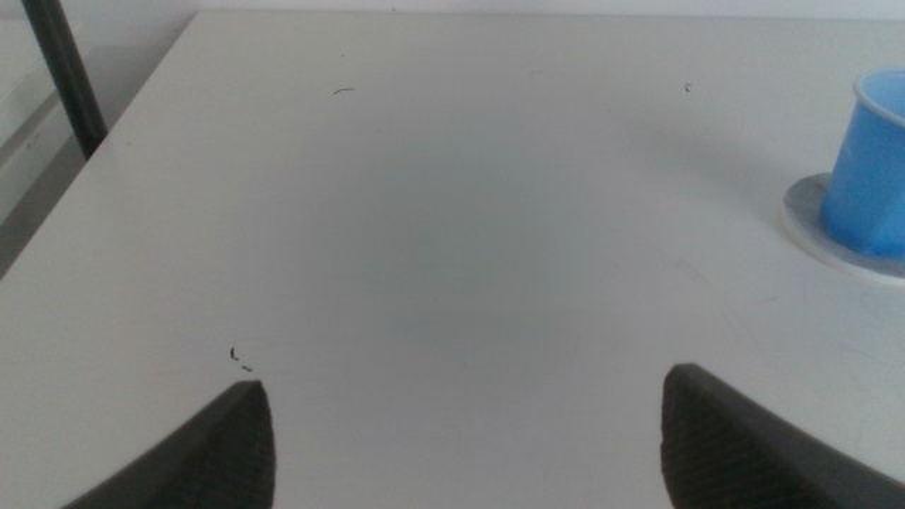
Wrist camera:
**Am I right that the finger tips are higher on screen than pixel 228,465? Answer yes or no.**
Yes.

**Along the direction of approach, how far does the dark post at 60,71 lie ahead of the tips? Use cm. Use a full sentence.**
The forward offset of the dark post at 60,71 from the gripper's fingertips along the tool axis is 29.8 cm.

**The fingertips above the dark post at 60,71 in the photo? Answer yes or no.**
No.

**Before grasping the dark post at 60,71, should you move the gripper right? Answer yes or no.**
no

